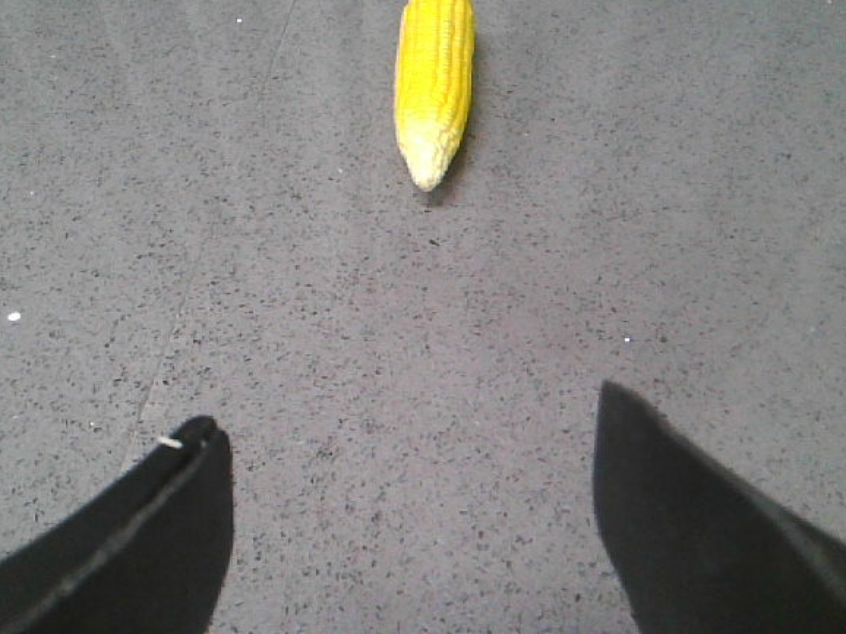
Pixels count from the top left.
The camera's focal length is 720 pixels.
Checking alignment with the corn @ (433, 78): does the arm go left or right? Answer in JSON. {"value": "right"}
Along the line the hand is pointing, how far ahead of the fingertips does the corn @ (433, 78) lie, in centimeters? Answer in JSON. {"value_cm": 33.6}
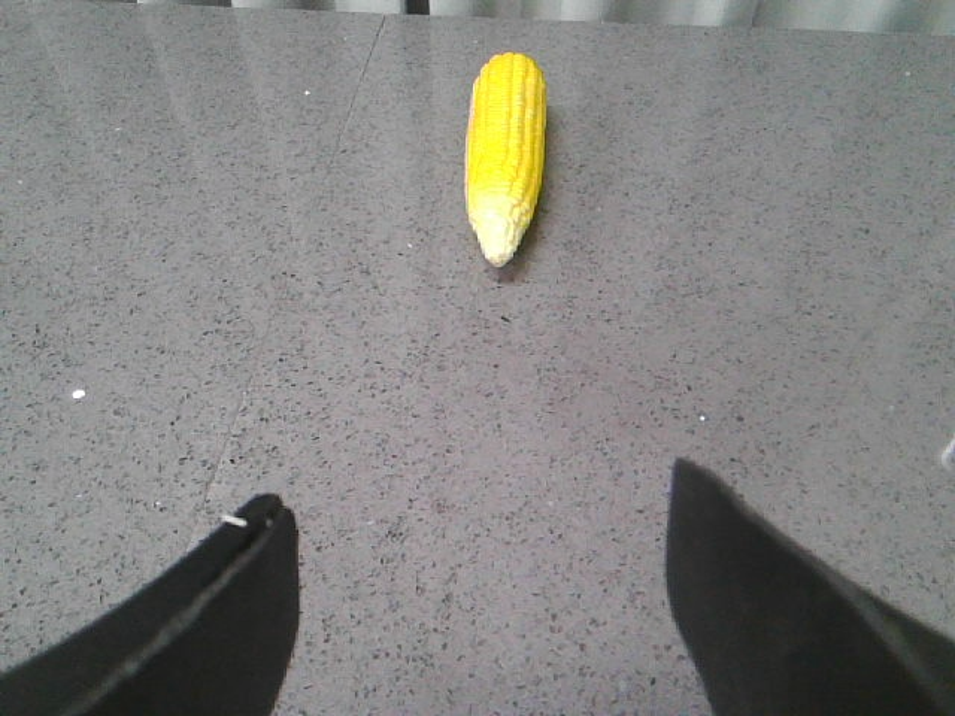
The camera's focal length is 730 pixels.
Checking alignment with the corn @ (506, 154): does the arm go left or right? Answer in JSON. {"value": "right"}
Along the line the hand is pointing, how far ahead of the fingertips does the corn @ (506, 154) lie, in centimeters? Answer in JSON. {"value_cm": 33.4}
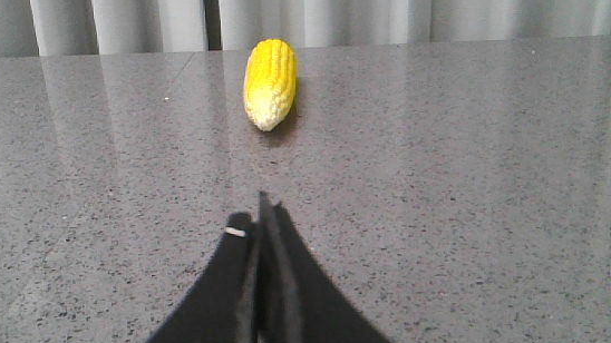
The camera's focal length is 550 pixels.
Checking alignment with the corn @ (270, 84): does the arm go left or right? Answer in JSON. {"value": "right"}
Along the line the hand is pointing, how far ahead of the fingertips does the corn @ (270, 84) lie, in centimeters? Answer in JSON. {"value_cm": 33.8}
